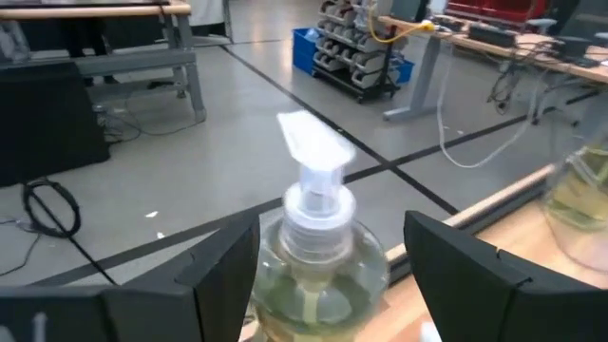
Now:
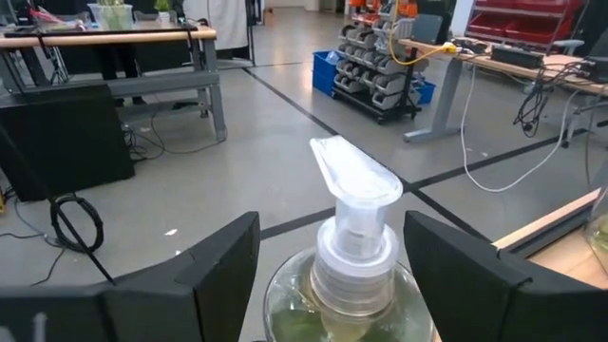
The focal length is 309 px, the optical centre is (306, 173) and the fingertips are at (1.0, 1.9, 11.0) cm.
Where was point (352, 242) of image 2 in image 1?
[314, 201]
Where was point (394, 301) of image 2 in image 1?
[353, 251]
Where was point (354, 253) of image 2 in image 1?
[316, 209]
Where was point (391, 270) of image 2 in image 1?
[349, 224]
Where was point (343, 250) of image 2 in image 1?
[306, 208]
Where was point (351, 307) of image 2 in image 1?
[316, 256]
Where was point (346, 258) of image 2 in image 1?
[309, 215]
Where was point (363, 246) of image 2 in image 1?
[323, 203]
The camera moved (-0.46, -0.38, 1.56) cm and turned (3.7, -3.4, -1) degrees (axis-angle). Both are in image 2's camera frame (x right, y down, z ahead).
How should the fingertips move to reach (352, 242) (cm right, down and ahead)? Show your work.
Same point in image 1: (314, 201)
Lens distortion: small
Corrected for the turn = (314, 201) rotated by (-3.7, 3.4, 1) degrees = (332, 222)
Shift in x = 332 - 352 = -20 px
Pixels from centre = 332 - 306 = 26 px
Depth = (focal length * move right - pixels from centre * move ahead) / shift = (309 * (-0.46) - 26 * 1.56) / (-20) = (-142.14 - 40.56) / (-20) = -182.7 / (-20) = 9.1 cm
Right of the camera = (x - centre x) * depth / focal length = (352 - 306) * 9.1 / 309 = 1.4 cm
Down from the camera = (y - centre y) * depth / focal length = (242 - 173) * 9.1 / 309 = 2.0 cm
Offset = (right, down, depth) - fingertips = (1.4, 2.0, 9.1) - (1.0, 1.9, 11.0) = (0.4, 0.1, -1.9) cm
Between the fingers? yes
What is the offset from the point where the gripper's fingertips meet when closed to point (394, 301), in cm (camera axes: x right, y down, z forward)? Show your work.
Same point in image 1: (353, 251)
Lens distortion: small
Corrected for the turn = (353, 251) rotated by (-3.7, 3.4, 1) degrees = (371, 275)
Shift in y = 275 - 301 = -26 px
Pixels from centre = 275 - 173 = 102 px
Depth = (focal length * move down - pixels from centre * move ahead) / shift = (309 * (-0.38) - 102 * 1.56) / (-26) = (-117.42 - 159.12) / (-26) = -276.54 / (-26) = 10.6 cm
Right of the camera = (x - centre x) * depth / focal length = (394 - 306) * 10.6 / 309 = 3.0 cm
Down from the camera = (y - centre y) * depth / focal length = (301 - 173) * 10.6 / 309 = 4.4 cm
Offset = (right, down, depth) - fingertips = (3.0, 4.4, 10.6) - (1.0, 1.9, 11.0) = (2.0, 2.5, -0.4) cm
Between the fingers? no
